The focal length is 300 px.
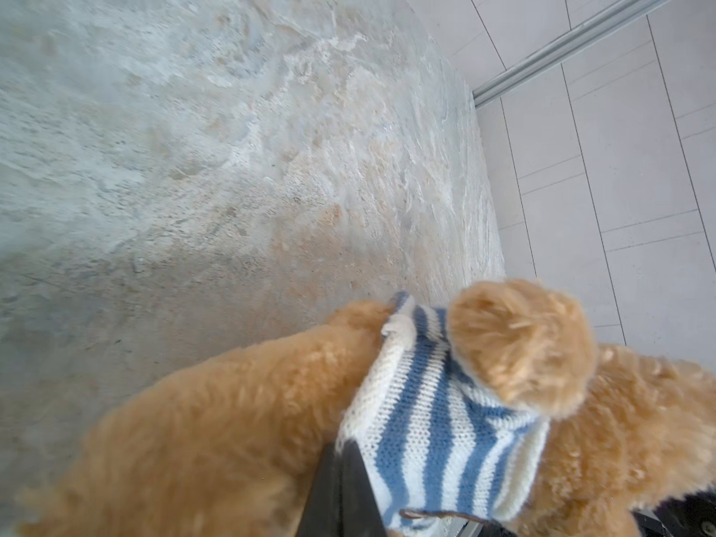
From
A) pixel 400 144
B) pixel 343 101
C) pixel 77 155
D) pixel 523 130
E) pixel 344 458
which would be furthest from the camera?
pixel 523 130

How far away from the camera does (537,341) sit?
0.307 feet

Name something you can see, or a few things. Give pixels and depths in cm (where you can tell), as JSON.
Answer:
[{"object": "bear", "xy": [203, 419]}, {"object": "shirt", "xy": [432, 419], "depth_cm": 9.7}]

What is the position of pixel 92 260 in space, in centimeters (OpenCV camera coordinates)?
(-12.0, -0.3, 12.8)

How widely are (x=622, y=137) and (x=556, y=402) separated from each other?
2.495 ft

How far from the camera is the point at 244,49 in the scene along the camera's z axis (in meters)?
0.226

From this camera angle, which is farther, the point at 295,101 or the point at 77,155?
the point at 295,101

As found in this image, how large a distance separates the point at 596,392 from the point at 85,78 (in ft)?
0.915

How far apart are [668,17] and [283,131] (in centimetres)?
79.3

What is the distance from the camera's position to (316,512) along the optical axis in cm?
6.2

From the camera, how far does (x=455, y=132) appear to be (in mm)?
592

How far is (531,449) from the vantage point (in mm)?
113

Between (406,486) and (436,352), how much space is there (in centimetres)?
4.3

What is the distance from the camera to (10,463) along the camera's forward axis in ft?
0.315

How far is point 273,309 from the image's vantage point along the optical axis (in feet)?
0.645

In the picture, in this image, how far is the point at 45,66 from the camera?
0.431 ft

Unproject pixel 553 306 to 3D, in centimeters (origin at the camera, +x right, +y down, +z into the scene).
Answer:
(6.3, 1.2, 10.1)

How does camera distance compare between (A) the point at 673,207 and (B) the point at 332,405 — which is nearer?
(B) the point at 332,405
